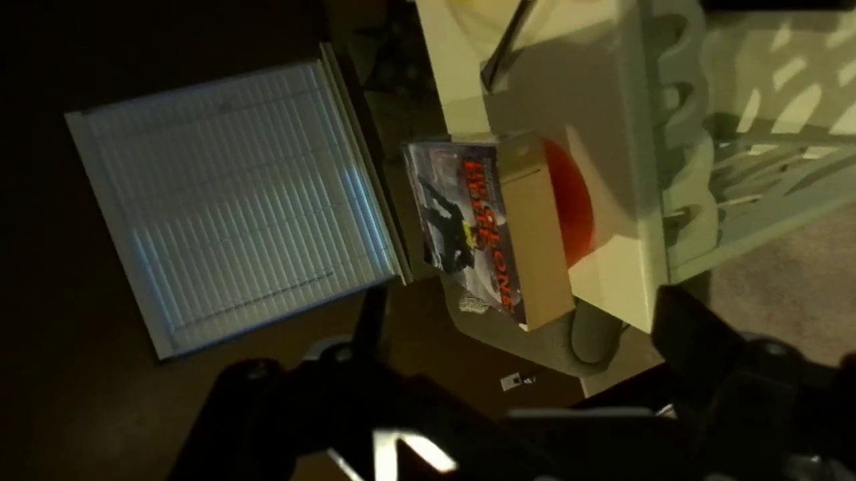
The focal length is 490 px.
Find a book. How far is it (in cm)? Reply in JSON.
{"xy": [491, 230], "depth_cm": 28.3}
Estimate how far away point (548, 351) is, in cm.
155.7
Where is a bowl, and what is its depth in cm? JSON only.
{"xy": [572, 206], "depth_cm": 31.7}
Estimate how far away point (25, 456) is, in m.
2.12
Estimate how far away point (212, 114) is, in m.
2.32
